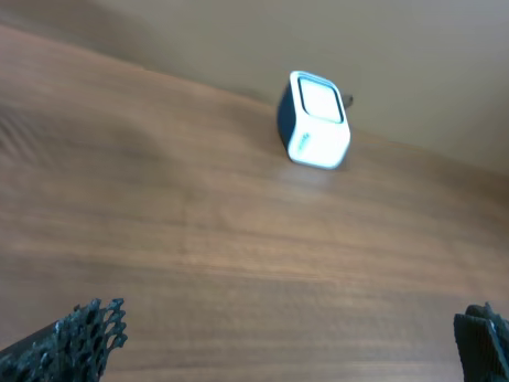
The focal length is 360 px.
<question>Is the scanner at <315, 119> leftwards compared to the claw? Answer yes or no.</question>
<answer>no</answer>
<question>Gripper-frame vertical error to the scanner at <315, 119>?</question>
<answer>down by 1.8 in</answer>
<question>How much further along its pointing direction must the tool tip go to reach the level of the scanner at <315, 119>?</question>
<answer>roughly 16.4 in</answer>
